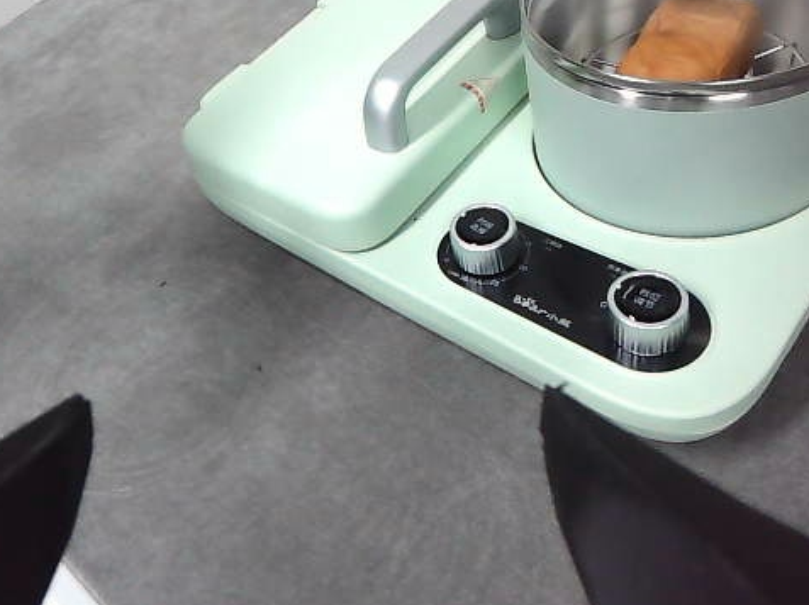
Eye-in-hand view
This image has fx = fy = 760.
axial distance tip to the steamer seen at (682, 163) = 0.221 m.
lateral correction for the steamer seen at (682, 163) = Right.
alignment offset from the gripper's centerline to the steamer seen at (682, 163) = Right 0.160 m, down 0.020 m.
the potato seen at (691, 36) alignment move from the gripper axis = Right 0.167 m, up 0.031 m.
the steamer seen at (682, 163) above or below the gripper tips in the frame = Above.
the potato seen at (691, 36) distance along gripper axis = 0.247 m.
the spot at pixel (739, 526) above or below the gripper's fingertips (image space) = Below.
